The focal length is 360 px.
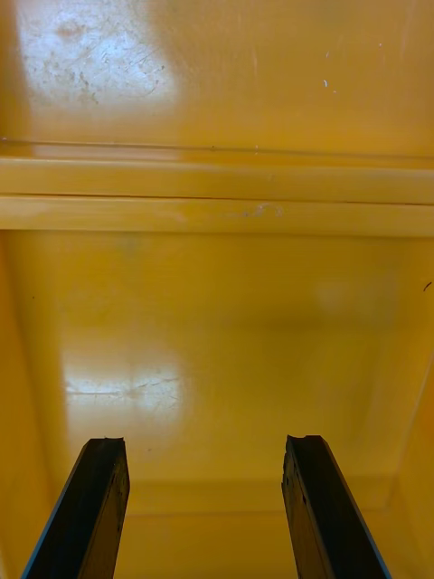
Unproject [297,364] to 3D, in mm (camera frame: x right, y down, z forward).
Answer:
(66, 62, 262)

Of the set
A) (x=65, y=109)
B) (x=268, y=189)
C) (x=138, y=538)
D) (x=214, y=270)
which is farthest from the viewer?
(x=138, y=538)

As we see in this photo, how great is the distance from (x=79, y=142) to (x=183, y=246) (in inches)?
3.35

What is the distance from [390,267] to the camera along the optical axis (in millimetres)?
238

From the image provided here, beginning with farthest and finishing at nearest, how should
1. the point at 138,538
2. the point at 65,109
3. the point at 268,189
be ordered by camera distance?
1. the point at 138,538
2. the point at 65,109
3. the point at 268,189

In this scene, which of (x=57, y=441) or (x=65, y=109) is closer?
(x=65, y=109)

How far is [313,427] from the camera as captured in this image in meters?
0.285

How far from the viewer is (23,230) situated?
156 mm

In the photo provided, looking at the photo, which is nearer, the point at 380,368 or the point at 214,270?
the point at 214,270

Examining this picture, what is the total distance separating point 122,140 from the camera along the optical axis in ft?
0.664

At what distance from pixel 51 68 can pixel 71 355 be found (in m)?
0.179

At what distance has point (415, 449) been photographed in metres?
0.287

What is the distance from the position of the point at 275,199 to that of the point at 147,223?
57mm

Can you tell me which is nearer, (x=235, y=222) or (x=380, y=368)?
(x=235, y=222)

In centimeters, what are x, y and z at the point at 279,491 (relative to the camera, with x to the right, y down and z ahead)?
(6.2, 18.2, 30.4)

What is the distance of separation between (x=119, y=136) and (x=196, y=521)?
1.033 ft

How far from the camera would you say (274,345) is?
0.255 meters

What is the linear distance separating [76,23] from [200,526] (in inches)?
14.68

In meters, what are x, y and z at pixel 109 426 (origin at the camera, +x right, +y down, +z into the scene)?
(-0.077, 0.113, 0.275)

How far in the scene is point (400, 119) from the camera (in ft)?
0.675

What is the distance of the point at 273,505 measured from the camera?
0.313m

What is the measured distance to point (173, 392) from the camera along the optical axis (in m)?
0.266

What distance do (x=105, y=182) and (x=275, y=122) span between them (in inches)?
4.31
